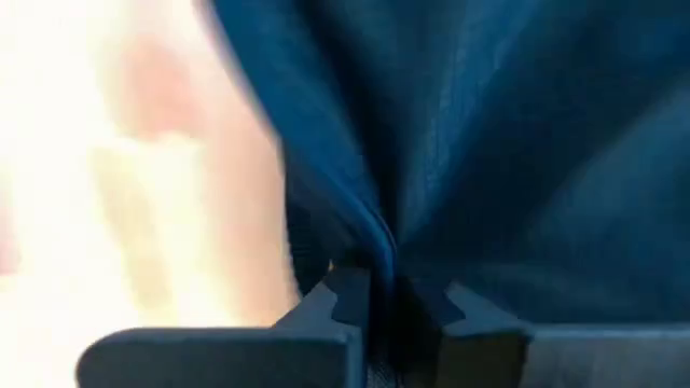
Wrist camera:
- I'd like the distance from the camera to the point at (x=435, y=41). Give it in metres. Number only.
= 0.130
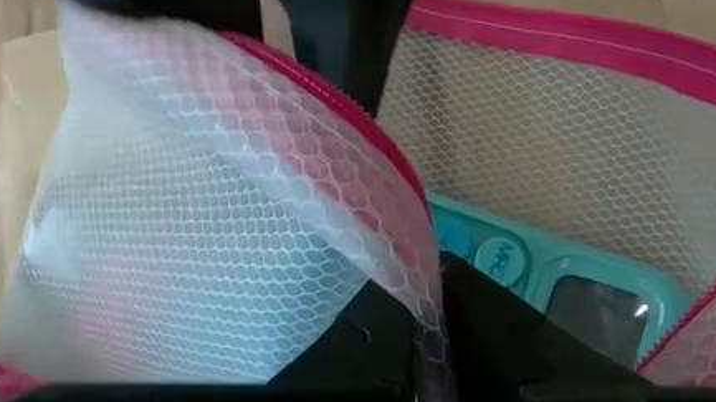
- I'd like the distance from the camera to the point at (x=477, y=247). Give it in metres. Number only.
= 0.196
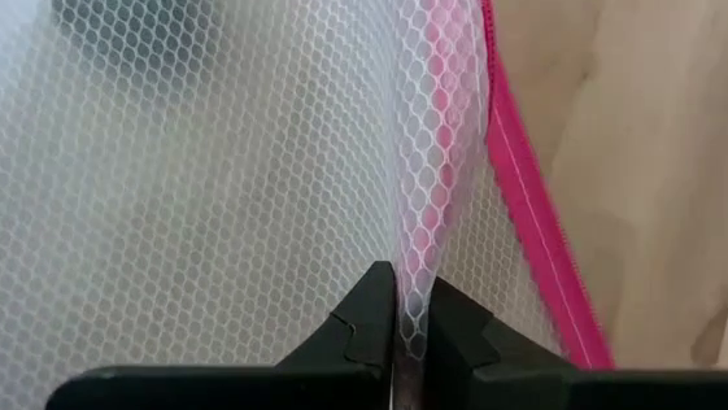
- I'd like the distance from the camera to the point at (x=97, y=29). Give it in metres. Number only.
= 0.146
